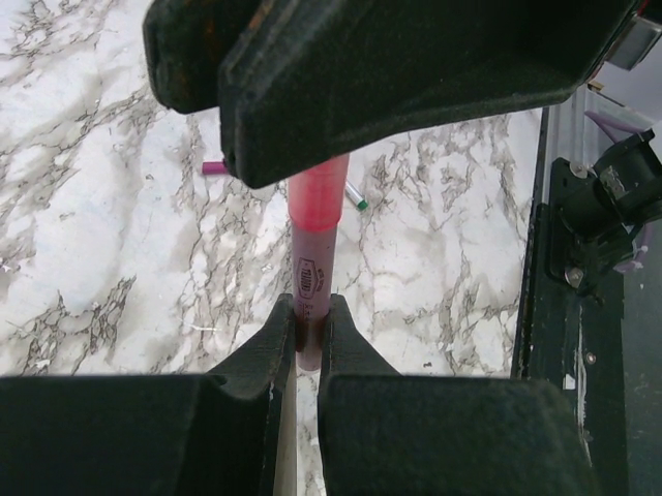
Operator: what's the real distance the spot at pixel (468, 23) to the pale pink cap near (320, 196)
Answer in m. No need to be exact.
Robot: approximately 0.04 m
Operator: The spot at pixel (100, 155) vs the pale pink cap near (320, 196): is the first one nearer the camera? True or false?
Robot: false
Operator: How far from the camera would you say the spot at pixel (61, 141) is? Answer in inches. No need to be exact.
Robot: approximately 15 in
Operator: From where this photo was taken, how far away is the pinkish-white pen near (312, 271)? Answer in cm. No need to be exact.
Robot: approximately 11 cm
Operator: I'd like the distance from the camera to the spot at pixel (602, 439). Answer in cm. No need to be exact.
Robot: approximately 42 cm
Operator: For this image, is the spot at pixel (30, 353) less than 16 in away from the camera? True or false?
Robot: true
